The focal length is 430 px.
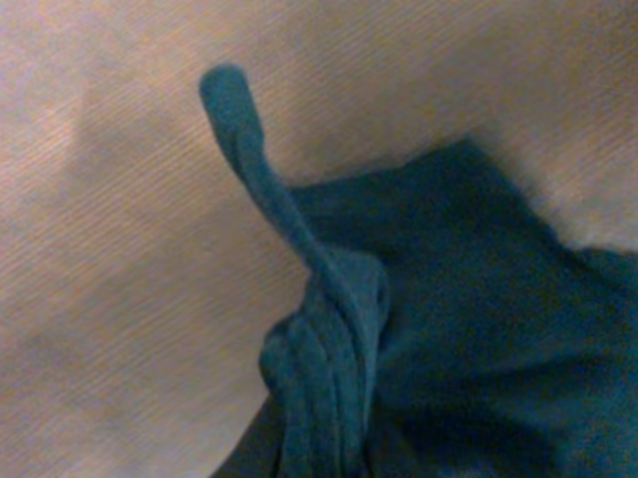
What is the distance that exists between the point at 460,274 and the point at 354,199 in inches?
1.78

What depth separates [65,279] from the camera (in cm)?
15.5

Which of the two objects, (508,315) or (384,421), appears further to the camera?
(508,315)

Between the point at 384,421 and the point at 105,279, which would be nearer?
the point at 384,421

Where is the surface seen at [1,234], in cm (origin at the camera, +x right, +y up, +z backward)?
(-11.4, 0.2, -15.6)

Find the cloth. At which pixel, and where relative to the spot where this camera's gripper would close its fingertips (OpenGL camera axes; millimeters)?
(540, 347), offset (76, -4, -53)

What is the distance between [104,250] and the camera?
0.511 ft

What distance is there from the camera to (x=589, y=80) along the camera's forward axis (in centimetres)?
16.0

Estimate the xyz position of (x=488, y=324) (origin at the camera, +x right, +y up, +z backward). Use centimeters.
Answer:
(5.9, -3.0, -14.8)

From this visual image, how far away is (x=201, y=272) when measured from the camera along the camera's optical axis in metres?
0.155

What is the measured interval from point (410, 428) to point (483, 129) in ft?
0.363

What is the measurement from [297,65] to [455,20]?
0.063 m

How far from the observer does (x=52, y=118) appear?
0.160 metres

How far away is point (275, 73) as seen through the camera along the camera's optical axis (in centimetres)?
16.1

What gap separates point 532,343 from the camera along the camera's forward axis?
0.485ft

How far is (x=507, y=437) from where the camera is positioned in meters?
0.147

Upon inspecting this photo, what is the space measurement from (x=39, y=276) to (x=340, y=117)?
0.403 feet
